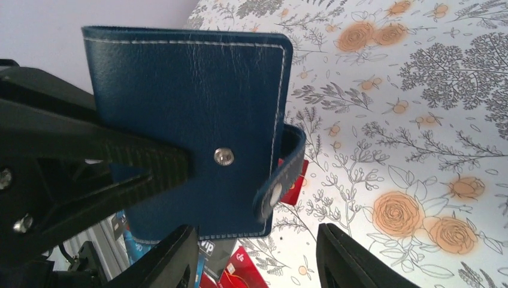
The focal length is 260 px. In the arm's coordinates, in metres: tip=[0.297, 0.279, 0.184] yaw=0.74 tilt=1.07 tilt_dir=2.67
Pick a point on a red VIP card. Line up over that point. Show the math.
Red VIP card: at (240, 275)
Where the gripper would land: (371, 269)
Offset right in the picture ≈ -0.141 m
Offset up in the picture ≈ -0.001 m
Picture right, in the arm's axes = (cos(yaw), sin(yaw)) = (cos(0.74), sin(0.74)) = (0.738, 0.674)
Picture up, in the arm's axes = (-sin(yaw), cos(yaw)) = (-0.674, 0.738)
Move = offset right * picture right + offset up * picture up = -0.141 * (0.738, 0.674) + (-0.001) * (-0.674, 0.738) = (-0.103, -0.096) m
Goal = tip + move = (0.297, 0.279) + (-0.103, -0.096) = (0.194, 0.183) m
Length of the move = sqrt((-0.103)^2 + (-0.096)^2) = 0.141 m
Already lined up (within 0.02 m)? 0.141 >= 0.02, so no
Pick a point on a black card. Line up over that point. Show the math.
Black card: at (215, 249)
Where the gripper would land: (371, 269)
Offset right in the picture ≈ -0.178 m
Offset up in the picture ≈ 0.029 m
Picture right, in the arm's axes = (cos(yaw), sin(yaw)) = (cos(0.74), sin(0.74)) = (0.738, 0.674)
Picture up, in the arm's axes = (-sin(yaw), cos(yaw)) = (-0.674, 0.738)
Move = offset right * picture right + offset up * picture up = -0.178 * (0.738, 0.674) + 0.029 * (-0.674, 0.738) = (-0.151, -0.099) m
Goal = tip + move = (0.297, 0.279) + (-0.151, -0.099) = (0.146, 0.180) m
Length of the move = sqrt((-0.151)^2 + (-0.099)^2) = 0.181 m
Already lined up (within 0.02 m)? 0.181 >= 0.02, so no
